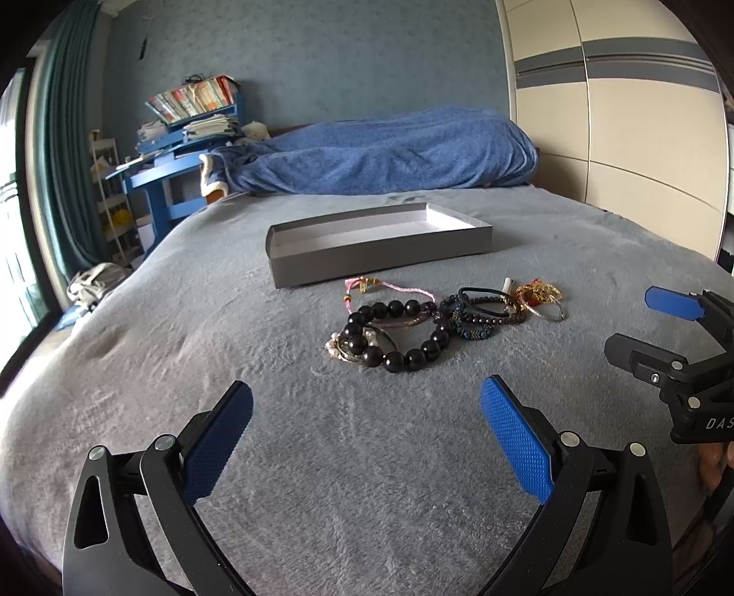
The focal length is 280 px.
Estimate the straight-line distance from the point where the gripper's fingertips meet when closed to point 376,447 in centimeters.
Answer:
4.0

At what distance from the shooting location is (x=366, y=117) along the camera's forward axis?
154.8 centimetres

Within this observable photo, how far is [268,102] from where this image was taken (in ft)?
4.586

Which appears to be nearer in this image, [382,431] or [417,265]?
[382,431]

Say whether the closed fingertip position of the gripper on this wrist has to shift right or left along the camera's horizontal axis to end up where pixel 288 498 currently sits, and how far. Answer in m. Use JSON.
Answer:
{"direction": "left", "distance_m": 0.037}

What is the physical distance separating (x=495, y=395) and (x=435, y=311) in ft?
0.458

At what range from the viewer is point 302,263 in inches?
11.43

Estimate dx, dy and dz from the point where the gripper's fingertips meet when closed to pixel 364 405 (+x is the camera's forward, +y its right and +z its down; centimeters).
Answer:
(2.9, -0.2, 2.6)

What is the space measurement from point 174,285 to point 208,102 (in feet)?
5.275

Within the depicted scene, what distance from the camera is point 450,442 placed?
130 millimetres

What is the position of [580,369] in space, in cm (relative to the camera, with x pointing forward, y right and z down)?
(15.8, 15.4, 4.8)

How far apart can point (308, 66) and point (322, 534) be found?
81.22 inches

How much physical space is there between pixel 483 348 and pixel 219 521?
20.1cm

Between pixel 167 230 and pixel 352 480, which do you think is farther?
pixel 167 230

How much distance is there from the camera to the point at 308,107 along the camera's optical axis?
4.804ft

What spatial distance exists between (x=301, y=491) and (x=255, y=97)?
2.014 metres

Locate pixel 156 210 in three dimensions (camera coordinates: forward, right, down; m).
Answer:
(1.424, -1.408, -0.621)

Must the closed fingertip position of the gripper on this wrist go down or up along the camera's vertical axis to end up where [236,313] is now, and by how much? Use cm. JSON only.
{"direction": "up", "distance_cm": 2.4}

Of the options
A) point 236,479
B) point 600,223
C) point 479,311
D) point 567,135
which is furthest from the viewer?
point 567,135

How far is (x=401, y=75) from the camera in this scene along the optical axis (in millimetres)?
1414

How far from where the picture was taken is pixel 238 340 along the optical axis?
22.6 cm

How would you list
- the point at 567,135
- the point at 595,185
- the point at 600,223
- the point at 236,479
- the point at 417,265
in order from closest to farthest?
1. the point at 236,479
2. the point at 417,265
3. the point at 600,223
4. the point at 595,185
5. the point at 567,135

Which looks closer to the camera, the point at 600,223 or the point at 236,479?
the point at 236,479

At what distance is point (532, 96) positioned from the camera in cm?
131.4

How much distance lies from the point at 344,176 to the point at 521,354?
95.7cm

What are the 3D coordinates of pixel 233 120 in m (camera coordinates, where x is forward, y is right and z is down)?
(1.099, -0.684, -0.931)

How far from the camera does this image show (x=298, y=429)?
0.477ft
